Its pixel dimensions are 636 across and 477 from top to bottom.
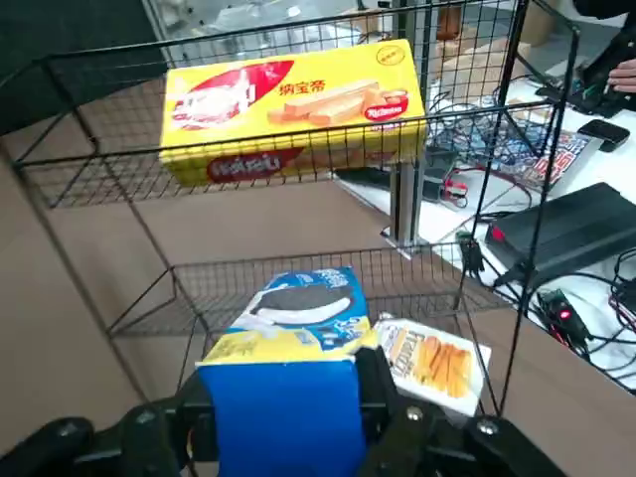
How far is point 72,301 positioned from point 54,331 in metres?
0.06

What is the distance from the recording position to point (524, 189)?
31.10 inches

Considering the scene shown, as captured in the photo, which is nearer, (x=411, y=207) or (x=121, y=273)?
(x=411, y=207)

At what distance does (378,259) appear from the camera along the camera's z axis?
700mm

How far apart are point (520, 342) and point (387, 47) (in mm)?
463

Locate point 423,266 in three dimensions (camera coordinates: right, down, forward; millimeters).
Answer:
(181, 43, 678)

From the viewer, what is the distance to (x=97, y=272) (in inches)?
29.99

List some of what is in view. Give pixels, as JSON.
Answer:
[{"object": "pack", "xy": [288, 358]}]

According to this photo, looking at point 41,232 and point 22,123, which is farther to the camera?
point 22,123

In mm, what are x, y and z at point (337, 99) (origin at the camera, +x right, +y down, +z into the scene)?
(12, -107, 289)

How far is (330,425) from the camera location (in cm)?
11.2

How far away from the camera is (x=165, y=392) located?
0.57 m

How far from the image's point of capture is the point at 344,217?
0.79 meters

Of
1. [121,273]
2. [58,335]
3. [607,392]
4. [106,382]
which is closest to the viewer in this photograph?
[607,392]

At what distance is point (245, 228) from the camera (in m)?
0.80

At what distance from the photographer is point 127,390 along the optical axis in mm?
579

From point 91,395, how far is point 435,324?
1.760 ft

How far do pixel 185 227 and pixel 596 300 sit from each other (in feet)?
2.52
